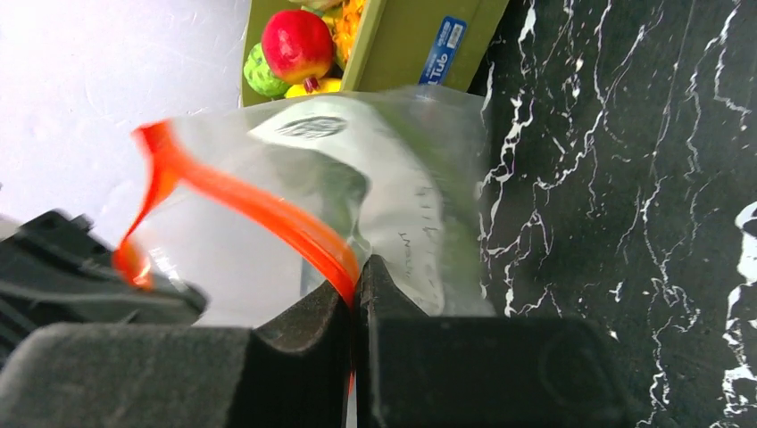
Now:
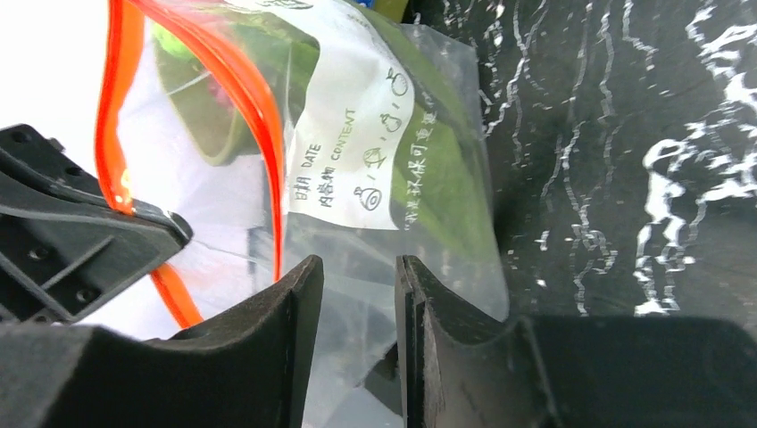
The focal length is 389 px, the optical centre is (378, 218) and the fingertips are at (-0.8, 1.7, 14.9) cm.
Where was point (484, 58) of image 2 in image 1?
[561, 108]
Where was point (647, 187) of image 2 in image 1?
[740, 247]
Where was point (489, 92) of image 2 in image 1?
[565, 141]
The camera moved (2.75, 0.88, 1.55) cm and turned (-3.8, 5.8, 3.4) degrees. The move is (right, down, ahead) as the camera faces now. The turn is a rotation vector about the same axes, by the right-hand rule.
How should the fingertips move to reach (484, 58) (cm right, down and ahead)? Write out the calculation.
Match in image 1: (561, 108)
Lens distortion: small
With the camera's turn undone = (561, 108) rotated by (3.8, -5.8, -3.4) degrees = (511, 75)
Shift in x = 511 - 484 = 27 px
Pixels from centre = 511 - 378 = 133 px
Depth = (focal length * move right - pixels from centre * move ahead) / shift = (389 * 2.75 - 133 * 1.55) / 27 = (1069.75 - 206.15) / 27 = 863.6 / 27 = 32.0 cm
Right of the camera = (x - centre x) * depth / focal length = (484 - 378) * 32.0 / 389 = 8.7 cm
Down from the camera = (y - centre y) * depth / focal length = (58 - 218) * 32.0 / 389 = -13.2 cm
Offset = (right, down, depth) - fingertips = (8.7, -13.2, 32.0) - (-0.8, 1.7, 14.9) = (9.5, -14.9, 17.1) cm
Is that point where the fingertips would close? no
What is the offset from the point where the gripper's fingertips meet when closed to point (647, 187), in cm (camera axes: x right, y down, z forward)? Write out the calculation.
Match in image 1: (740, 247)
Lens distortion: small
With the camera's turn undone = (740, 247) rotated by (3.8, -5.8, -3.4) degrees = (673, 201)
Shift in x = 673 - 647 = 26 px
Pixels from centre = 673 - 378 = 295 px
Depth = (focal length * move right - pixels from centre * move ahead) / shift = (389 * 2.75 - 295 * 1.55) / 26 = (1069.75 - 457.25) / 26 = 612.5 / 26 = 23.6 cm
Right of the camera: about 16.5 cm
Down from the camera: about -1.9 cm
Offset = (right, down, depth) - fingertips = (16.5, -1.9, 23.6) - (-0.8, 1.7, 14.9) = (17.3, -3.6, 8.7) cm
Is that point where the fingertips would close? no
